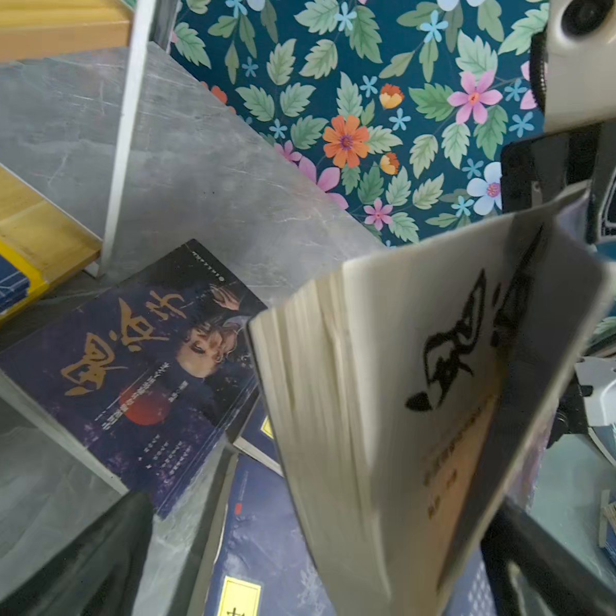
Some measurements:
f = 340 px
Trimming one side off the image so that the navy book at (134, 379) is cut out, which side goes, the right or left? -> left
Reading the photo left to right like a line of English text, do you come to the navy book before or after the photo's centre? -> before
